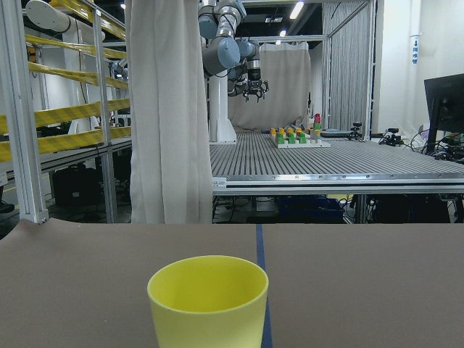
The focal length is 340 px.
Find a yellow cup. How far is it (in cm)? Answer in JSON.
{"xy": [208, 299], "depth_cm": 25.5}
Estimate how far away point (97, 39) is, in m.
2.190
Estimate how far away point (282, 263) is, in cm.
44.0
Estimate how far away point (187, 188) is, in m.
1.094
